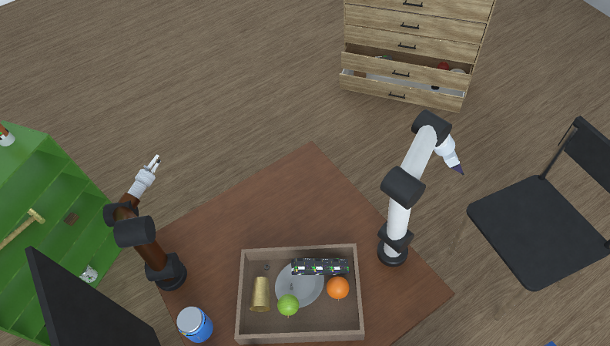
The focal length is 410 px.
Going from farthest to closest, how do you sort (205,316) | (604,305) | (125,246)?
(604,305)
(205,316)
(125,246)

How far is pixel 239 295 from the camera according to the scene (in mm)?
1326

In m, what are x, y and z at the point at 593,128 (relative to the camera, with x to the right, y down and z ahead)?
(1.085, -0.168, 1.530)

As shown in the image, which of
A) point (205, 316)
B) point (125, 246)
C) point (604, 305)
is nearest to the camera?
point (125, 246)

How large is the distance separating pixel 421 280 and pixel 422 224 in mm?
960

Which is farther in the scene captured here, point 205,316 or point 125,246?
point 205,316

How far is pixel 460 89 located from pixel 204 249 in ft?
6.433

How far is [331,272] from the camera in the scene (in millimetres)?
1332

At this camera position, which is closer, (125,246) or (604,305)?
(125,246)

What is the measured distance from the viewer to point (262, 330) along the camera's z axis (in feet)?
4.345

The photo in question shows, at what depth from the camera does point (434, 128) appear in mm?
1180

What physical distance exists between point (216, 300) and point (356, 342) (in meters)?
0.495

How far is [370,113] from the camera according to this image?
2.818 meters

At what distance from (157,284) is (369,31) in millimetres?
2040

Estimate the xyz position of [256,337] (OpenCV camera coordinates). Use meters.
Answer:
(-0.148, 0.504, 1.245)

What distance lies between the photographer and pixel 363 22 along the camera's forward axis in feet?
8.637

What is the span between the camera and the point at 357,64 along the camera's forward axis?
2795mm

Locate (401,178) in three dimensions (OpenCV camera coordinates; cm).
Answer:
(24.9, 1.4, 104.7)

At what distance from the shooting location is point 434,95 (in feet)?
8.832

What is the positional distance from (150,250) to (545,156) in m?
2.331

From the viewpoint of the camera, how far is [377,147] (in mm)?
2642

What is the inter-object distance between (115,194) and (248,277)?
157.2 cm
